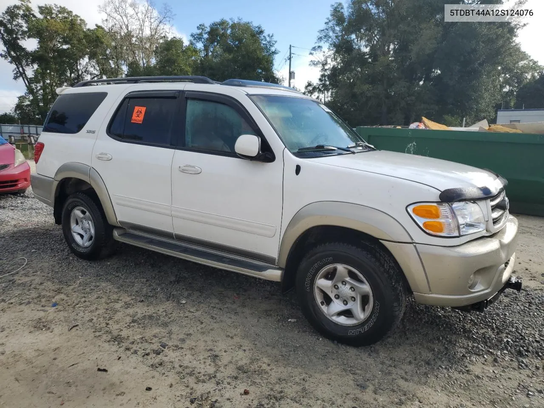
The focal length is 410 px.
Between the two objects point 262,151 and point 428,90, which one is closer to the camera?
point 262,151

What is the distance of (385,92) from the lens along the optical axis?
101 ft

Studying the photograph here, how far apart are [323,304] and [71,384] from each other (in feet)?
5.88

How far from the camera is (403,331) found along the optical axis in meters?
3.29

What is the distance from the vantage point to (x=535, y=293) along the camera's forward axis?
157 inches

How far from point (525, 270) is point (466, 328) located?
1855 millimetres

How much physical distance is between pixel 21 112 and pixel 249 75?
24.1 meters

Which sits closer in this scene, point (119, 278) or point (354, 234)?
point (354, 234)

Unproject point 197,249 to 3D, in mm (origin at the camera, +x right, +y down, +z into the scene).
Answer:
(-686, 416, 3740)

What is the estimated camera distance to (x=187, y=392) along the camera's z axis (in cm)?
254

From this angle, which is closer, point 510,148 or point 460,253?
point 460,253

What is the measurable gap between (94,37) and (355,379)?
43.6 metres

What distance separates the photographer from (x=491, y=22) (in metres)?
28.5

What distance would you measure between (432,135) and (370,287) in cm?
599

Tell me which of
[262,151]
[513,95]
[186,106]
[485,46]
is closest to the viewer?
[262,151]

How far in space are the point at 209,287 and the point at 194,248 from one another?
54cm

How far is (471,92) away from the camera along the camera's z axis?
3022 centimetres

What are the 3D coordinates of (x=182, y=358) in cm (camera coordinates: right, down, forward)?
(-63, 109, 288)

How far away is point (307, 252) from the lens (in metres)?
3.18

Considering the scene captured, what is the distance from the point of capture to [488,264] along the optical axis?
2.71 m

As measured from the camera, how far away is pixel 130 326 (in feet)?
10.8

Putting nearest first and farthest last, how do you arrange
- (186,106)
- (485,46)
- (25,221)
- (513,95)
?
(186,106) → (25,221) → (485,46) → (513,95)

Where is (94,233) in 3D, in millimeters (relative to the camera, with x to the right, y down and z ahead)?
(-1952, 330, 4477)
